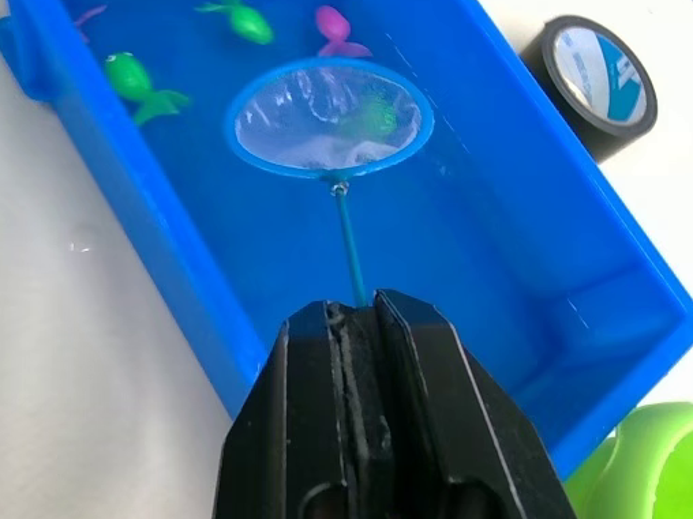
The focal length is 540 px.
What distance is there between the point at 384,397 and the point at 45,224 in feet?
0.713

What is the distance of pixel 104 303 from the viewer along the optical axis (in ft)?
0.755

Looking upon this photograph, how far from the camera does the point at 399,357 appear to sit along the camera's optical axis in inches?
2.77

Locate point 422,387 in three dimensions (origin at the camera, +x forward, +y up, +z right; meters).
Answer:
(0.064, -0.015, 0.009)

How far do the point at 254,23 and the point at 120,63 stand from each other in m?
0.071

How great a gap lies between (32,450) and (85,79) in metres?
0.142

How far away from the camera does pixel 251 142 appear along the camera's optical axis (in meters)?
0.198

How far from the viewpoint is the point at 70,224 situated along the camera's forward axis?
0.777ft

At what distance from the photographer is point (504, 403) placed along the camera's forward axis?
65 millimetres

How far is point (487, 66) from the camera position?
0.940ft

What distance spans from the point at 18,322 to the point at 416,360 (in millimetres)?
208

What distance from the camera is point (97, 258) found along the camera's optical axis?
0.774 feet

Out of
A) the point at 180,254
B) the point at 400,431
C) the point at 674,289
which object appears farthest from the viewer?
the point at 674,289

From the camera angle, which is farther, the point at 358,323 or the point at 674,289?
the point at 674,289

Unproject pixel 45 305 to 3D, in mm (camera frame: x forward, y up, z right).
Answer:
(221, -20, -128)

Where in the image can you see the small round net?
(330, 123)

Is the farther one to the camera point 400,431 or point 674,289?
point 674,289

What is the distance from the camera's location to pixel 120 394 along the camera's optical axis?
0.719 feet
